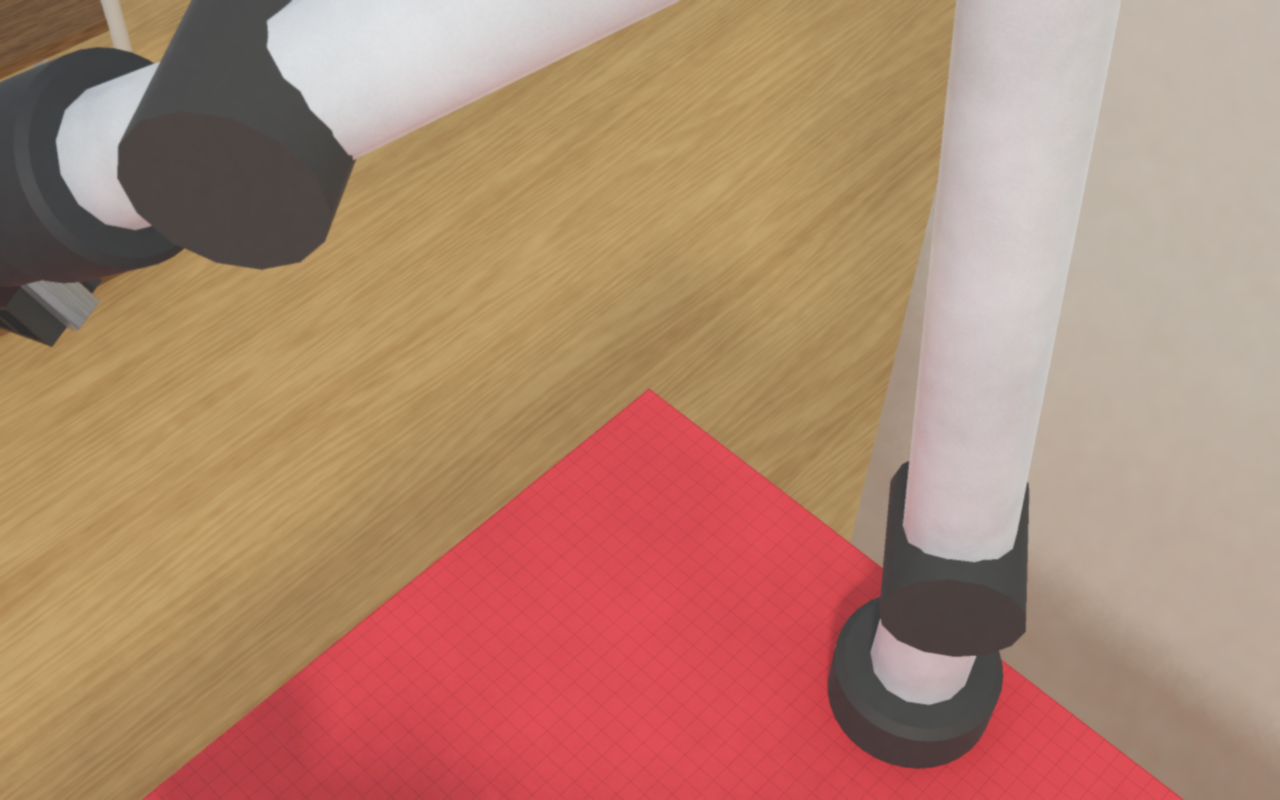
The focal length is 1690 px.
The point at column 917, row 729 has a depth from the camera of 727 millimeters.
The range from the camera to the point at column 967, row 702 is 735 millimeters.
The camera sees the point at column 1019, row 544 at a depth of 660 millimeters.
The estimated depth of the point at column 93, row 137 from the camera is 476 millimeters.
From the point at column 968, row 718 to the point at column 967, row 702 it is 8 millimeters.
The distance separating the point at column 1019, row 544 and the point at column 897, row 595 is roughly 53 millimeters.
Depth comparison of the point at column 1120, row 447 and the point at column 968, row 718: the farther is the point at column 1120, row 447.
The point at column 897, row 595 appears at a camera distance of 652 millimeters.
